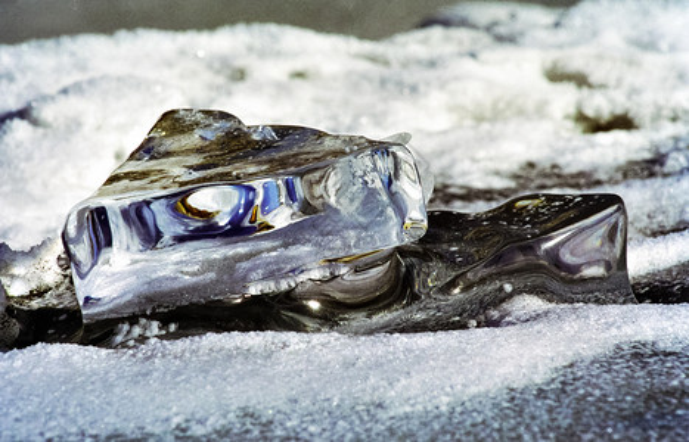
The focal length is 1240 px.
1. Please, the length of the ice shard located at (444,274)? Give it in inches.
About 11.7 in.
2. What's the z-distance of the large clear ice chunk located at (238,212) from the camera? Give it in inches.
About 25.8 in.
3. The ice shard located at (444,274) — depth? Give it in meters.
About 0.679 m.
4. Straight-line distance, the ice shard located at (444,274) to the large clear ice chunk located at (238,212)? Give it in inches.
About 4.6 in.
